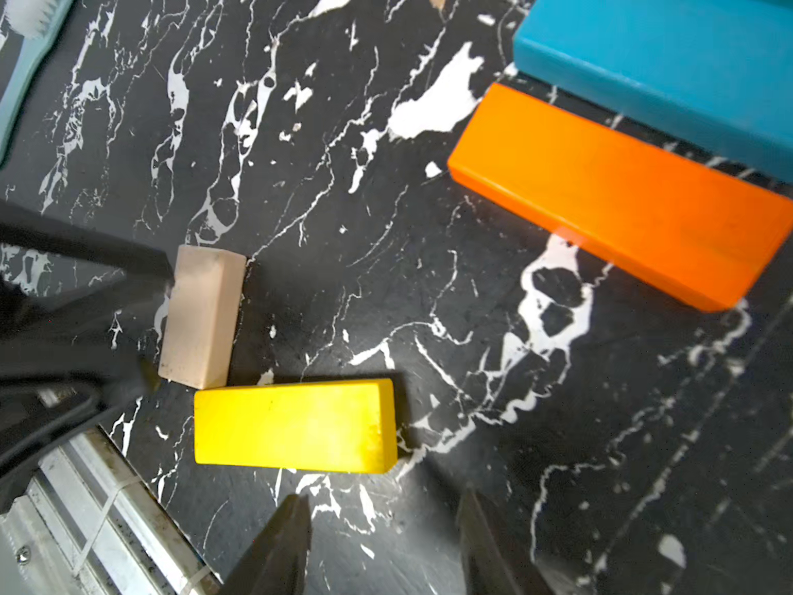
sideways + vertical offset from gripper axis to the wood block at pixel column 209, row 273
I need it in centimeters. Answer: Shift 8.0 centimetres to the left and 3.3 centimetres up.
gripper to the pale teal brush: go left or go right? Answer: Hmm, left.
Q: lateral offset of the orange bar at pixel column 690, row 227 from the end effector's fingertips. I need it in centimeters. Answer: For the orange bar: 8.3 centimetres to the right.
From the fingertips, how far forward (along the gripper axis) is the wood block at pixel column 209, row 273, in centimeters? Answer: Still 8.4 centimetres.
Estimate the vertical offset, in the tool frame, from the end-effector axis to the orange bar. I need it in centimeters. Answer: Offset is 6.5 centimetres up.
